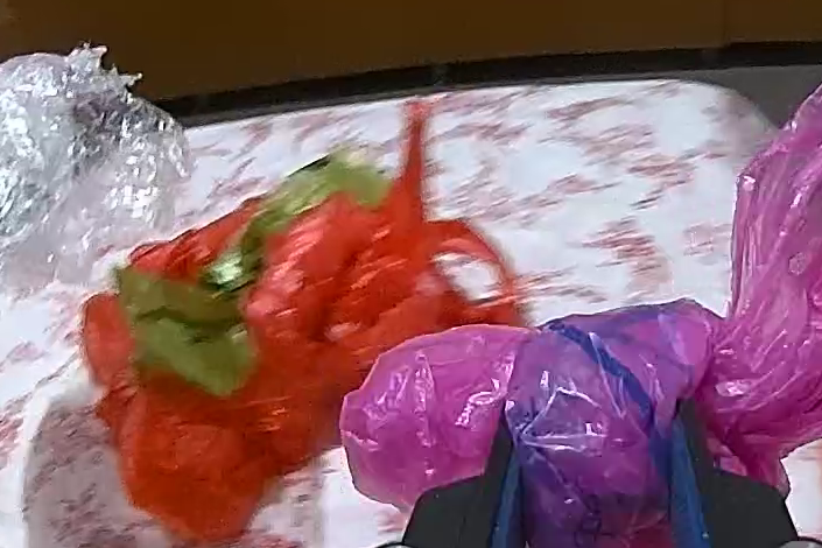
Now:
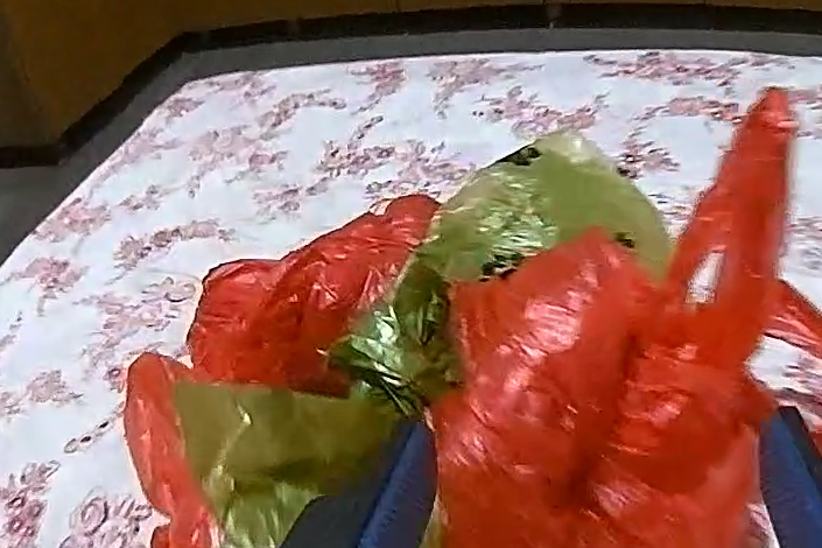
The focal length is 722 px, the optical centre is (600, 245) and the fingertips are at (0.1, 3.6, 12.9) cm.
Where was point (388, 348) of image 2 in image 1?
[233, 271]
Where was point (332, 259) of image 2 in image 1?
[205, 235]
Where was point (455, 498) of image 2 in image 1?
[253, 369]
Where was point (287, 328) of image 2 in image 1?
[177, 275]
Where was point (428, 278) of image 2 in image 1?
[256, 236]
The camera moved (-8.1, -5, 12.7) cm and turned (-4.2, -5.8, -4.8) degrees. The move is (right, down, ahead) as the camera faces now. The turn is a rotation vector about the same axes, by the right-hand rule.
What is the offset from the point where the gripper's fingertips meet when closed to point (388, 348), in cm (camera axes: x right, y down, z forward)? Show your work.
In image 1: (233, 271)
Lens distortion: large, but it mostly cancels out here
With the camera's turn undone = (233, 271) rotated by (4.2, 5.8, 4.8) degrees = (322, 192)
Parallax in y = 192 - 348 = -156 px
Pixels from centre = 192 - 245 = -53 px
Depth = (focal length * move down - pixels from centre * move ahead) / parallax = (722 * (-5) - (-53) * 12.7) / (-156) = (-3610 - (-673.1)) / (-156) = -2936.9 / (-156) = 18.8 cm
Right of the camera ~ -5.7 cm
Down from the camera ~ 2.8 cm
From the fingertips = (right, down, depth) - fingertips = (-5.7, 2.8, 18.8) - (0.1, 3.6, 12.9) = (-5.8, -0.8, 5.9) cm
Between the fingers? no
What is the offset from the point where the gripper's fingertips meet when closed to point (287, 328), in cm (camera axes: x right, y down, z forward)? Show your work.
In image 1: (177, 275)
Lens distortion: large, but it mostly cancels out here
With the camera's turn undone = (177, 275) rotated by (4.2, 5.8, 4.8) degrees = (271, 191)
Parallax in y = 191 - 328 = -137 px
Pixels from centre = 191 - 245 = -54 px
Depth = (focal length * move down - pixels from centre * move ahead) / parallax = (722 * (-5) - (-54) * 12.7) / (-137) = (-3610 - (-685.8)) / (-137) = -2924.2 / (-137) = 21.3 cm
Right of the camera ~ -9.9 cm
Down from the camera ~ 2.6 cm
From the fingertips = (right, down, depth) - fingertips = (-9.9, 2.6, 21.3) - (0.1, 3.6, 12.9) = (-10.0, -1.0, 8.4) cm
Between the fingers? no
